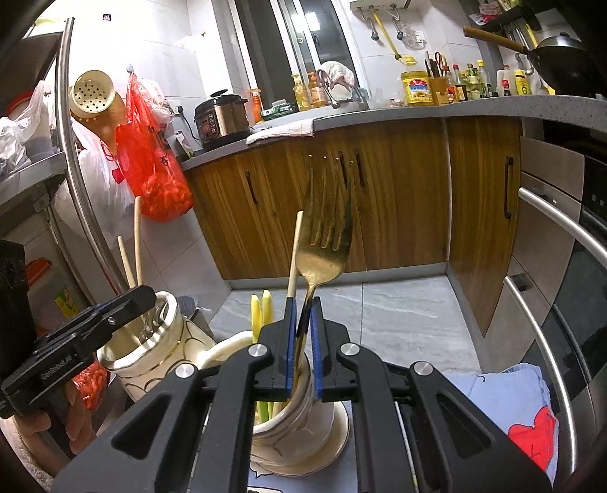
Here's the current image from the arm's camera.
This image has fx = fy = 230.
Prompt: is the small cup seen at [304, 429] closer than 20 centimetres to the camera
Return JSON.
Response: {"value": true}

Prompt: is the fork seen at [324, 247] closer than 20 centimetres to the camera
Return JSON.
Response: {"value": true}

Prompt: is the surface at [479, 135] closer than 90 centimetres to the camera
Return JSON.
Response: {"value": true}

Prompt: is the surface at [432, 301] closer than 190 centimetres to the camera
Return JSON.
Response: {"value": true}

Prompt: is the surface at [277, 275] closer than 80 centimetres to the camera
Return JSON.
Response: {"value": false}

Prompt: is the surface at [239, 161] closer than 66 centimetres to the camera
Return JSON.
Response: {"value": false}

